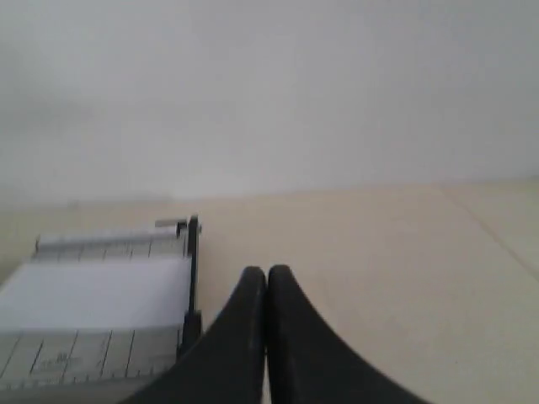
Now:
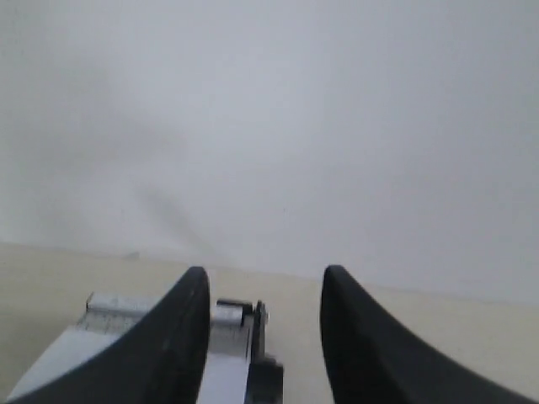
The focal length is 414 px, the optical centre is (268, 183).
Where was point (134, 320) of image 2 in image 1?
[81, 248]
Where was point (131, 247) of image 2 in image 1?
[69, 193]
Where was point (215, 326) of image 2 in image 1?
[154, 241]
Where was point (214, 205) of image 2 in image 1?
[139, 141]
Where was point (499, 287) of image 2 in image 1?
[396, 171]
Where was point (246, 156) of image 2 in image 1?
[158, 91]
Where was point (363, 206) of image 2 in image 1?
[272, 121]
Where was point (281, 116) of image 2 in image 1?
[183, 47]
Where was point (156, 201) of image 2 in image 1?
[82, 146]
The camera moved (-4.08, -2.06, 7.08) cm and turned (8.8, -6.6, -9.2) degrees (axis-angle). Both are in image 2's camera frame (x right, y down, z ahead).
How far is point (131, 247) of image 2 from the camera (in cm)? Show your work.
Match in image 1: (69, 193)
Lens distortion: small
With the camera's turn undone = (69, 193) rotated by (-8.8, 6.6, 9.2) degrees = (119, 228)
Disparity in y = 228 - 247 = -19 px
Pixels from centre = 228 - 183 = 45 px
Depth = (focal length * move down - pixels from centre * move ahead) / disparity = (414 * (-2.06) - 45 * 7.08) / (-19) = (-852.84 - 318.6) / (-19) = -1171.44 / (-19) = 61.7 cm
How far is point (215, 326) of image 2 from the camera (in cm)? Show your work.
Match in image 1: (154, 241)
Lens distortion: small
With the camera's turn undone = (154, 241) rotated by (-8.8, 6.6, 9.2) degrees = (188, 290)
Disparity in y = 290 - 326 = -36 px
Pixels from centre = 290 - 183 = 107 px
Depth = (focal length * move down - pixels from centre * move ahead) / disparity = (414 * (-2.06) - 107 * 7.08) / (-36) = (-852.84 - 757.56) / (-36) = -1610.4 / (-36) = 44.7 cm
